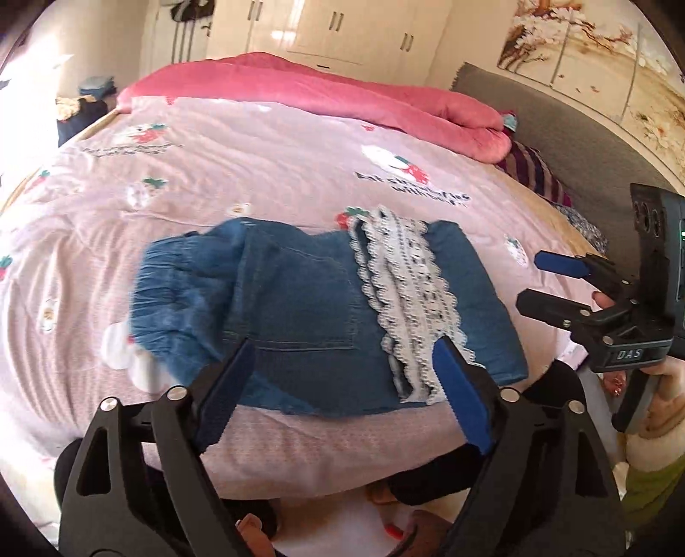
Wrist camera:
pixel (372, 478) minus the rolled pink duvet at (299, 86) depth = -45 cm
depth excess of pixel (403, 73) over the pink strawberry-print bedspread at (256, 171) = 185 cm
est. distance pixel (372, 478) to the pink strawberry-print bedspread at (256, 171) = 43 cm
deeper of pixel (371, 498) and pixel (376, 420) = pixel (371, 498)
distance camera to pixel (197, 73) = 59 cm
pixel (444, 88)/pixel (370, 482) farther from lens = pixel (444, 88)
